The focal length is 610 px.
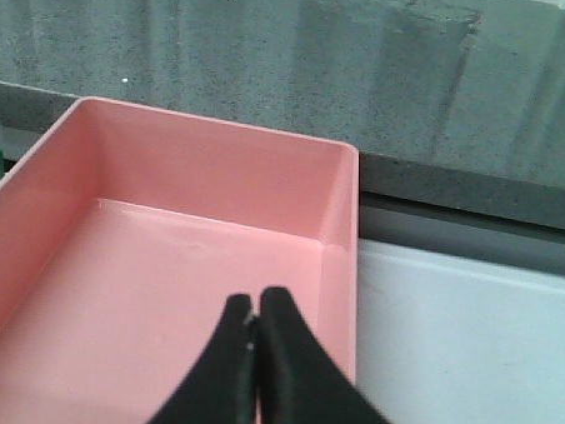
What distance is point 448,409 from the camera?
0.443 meters

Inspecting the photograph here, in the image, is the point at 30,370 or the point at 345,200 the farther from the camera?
the point at 345,200

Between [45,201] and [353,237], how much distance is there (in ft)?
0.754

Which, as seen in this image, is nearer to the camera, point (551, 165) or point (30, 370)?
point (30, 370)

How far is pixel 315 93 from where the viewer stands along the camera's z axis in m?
0.608

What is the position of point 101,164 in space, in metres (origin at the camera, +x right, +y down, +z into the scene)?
(-0.160, -0.042, 0.537)

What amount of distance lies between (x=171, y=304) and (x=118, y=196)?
139 mm

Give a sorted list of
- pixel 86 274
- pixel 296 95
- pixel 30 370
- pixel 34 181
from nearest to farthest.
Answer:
pixel 30 370 < pixel 34 181 < pixel 86 274 < pixel 296 95

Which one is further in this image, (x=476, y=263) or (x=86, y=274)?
(x=476, y=263)

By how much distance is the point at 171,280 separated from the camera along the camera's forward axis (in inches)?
19.26

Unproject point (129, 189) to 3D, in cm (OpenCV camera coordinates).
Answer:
(-13.9, -2.0, 55.1)

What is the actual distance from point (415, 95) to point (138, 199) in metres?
0.303

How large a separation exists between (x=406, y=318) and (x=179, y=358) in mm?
189

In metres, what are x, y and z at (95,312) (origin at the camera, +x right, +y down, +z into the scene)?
(-0.136, 0.073, 0.450)

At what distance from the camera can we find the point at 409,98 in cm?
63.2

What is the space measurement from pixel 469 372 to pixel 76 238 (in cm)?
32.5

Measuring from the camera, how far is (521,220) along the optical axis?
54.5 cm

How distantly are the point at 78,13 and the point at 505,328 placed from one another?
548mm

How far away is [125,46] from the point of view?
0.627 m

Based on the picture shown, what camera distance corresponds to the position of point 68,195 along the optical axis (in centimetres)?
49.8

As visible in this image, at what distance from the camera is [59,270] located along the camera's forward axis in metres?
0.477

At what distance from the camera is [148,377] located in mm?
414

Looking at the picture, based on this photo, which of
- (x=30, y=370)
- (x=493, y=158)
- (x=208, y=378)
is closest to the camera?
(x=208, y=378)
